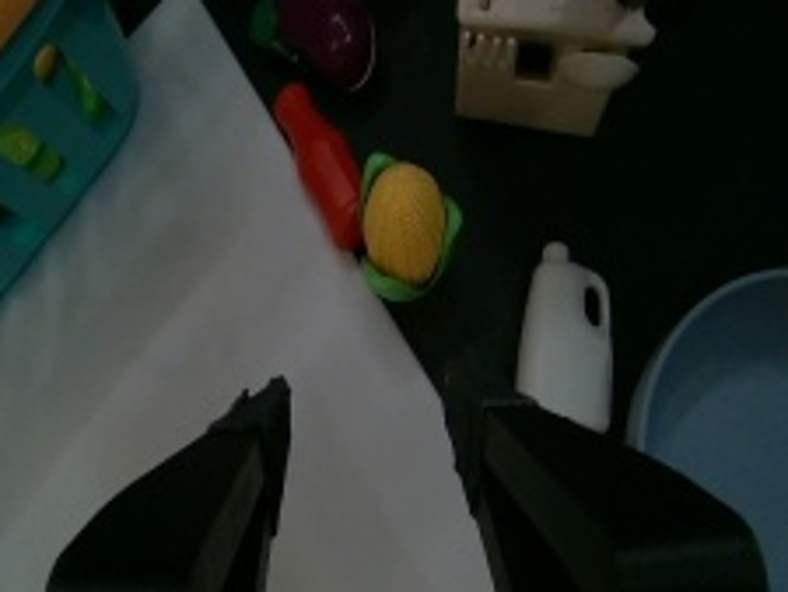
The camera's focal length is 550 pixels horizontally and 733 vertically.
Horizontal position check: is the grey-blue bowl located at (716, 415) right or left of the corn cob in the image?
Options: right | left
right
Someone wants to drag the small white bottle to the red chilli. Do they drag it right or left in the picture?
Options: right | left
left
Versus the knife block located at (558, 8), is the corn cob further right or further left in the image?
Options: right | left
left
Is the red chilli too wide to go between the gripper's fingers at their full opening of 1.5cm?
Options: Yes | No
Yes
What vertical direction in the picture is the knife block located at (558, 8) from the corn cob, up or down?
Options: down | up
up
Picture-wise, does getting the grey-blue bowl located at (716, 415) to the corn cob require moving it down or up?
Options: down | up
up
